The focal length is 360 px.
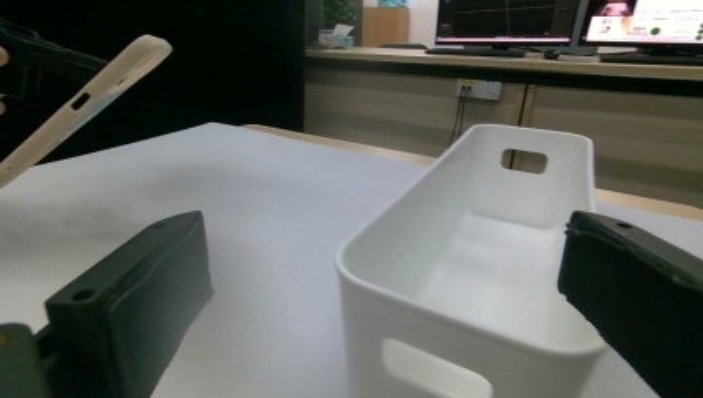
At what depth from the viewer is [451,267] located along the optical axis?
29.8 cm

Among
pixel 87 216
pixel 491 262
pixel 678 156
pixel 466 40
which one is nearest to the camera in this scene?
pixel 491 262

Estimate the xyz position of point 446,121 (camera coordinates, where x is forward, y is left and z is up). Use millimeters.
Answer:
(1550, -417, 334)

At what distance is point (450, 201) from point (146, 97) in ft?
4.861

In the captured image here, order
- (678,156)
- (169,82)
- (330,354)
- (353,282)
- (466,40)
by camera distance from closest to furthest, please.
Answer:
(353,282)
(330,354)
(678,156)
(169,82)
(466,40)

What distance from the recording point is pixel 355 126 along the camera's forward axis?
179.6 centimetres

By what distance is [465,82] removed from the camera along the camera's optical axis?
56.47 inches

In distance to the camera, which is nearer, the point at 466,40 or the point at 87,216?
the point at 87,216

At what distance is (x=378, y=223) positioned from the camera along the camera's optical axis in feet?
0.583

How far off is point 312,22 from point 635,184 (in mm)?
1845

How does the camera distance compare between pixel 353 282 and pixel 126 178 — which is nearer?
pixel 353 282

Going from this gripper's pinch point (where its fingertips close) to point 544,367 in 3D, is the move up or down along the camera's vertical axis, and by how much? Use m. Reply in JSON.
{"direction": "down", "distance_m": 0.042}

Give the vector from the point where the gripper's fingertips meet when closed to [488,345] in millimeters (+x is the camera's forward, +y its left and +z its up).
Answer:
(2, -35, -38)

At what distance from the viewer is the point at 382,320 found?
0.134m

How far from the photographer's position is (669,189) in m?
1.264

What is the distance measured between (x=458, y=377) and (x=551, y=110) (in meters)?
1.410

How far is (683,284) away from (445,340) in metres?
0.074

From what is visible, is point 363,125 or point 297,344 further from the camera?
point 363,125

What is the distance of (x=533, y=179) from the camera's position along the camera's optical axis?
1.126 feet

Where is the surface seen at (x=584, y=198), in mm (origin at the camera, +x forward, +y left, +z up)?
(216, -142, 1)

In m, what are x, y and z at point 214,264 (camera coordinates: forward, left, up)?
(0.304, 0.114, -0.055)

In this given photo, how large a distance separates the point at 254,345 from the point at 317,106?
5.698ft

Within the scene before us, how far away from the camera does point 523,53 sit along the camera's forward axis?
4.898 feet

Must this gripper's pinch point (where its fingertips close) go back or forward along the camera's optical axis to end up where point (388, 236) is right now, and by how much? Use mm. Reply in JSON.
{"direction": "forward", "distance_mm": 82}

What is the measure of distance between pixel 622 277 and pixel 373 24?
4.875 m

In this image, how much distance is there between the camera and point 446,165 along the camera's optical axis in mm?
266

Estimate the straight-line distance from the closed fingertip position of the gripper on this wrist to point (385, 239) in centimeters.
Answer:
8.0
